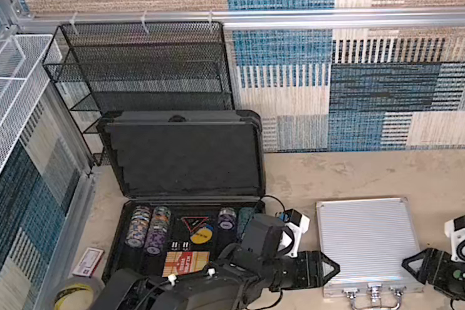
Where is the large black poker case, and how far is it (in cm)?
(187, 184), 106.9 cm
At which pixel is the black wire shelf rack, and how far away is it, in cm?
(95, 73), 107.6 cm
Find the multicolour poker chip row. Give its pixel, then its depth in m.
(148, 224), 1.052 m
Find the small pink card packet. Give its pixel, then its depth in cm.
(89, 259), 102.7 cm
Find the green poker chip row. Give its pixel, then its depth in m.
(245, 219), 1.054 m
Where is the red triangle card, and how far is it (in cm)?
(193, 223), 107.5 cm
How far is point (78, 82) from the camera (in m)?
1.088
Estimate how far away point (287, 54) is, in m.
1.053
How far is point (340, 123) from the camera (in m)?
1.205
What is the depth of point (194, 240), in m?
1.041
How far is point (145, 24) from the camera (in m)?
0.938
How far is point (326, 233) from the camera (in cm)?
101.5
